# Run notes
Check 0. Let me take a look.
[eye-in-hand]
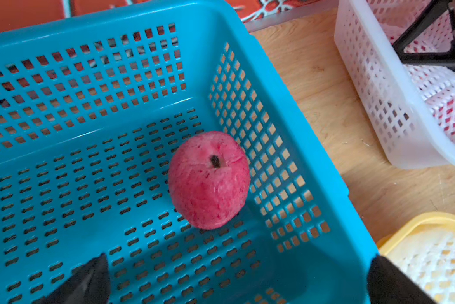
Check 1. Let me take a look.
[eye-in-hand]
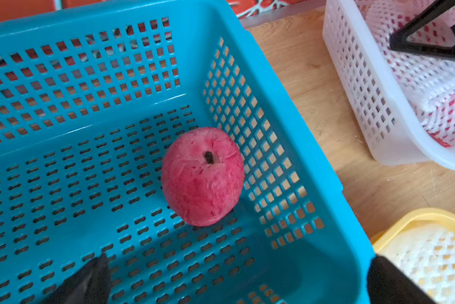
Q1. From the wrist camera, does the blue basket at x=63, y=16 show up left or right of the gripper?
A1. Left

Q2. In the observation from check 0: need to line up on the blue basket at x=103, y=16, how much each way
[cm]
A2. Left: 10.8 cm, up: 6.3 cm

